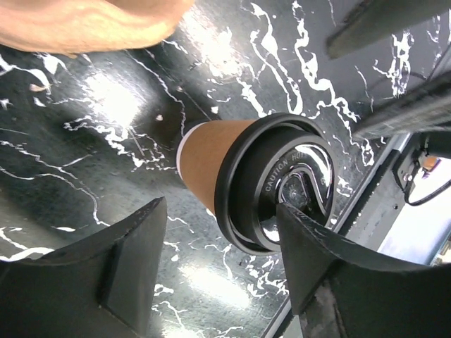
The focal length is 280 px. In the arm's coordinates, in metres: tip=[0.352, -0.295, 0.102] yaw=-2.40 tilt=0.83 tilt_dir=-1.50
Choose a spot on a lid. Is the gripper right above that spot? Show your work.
Lid: at (275, 186)
Going straight down, the gripper lands at: (222, 207)
Error right in the image: about 0.022 m
Error up in the image: about 0.012 m
Image right, in the arm's axes = (cos(yaw), sin(yaw)) = (cos(-2.40), sin(-2.40)) = (-0.737, -0.675)
Image up, in the arm's axes = (-sin(yaw), cos(yaw)) = (0.675, -0.737)
Move = error right * image right + error up * image up = 0.022 * (-0.737, -0.675) + 0.012 * (0.675, -0.737) = (-0.008, -0.024) m
Goal = tip + move = (0.352, -0.295) + (-0.008, -0.024) = (0.344, -0.319) m
Distance to move = sqrt((-0.008)^2 + (-0.024)^2) = 0.025 m
Lined up (within 0.02 m)? 0.025 >= 0.02, so no
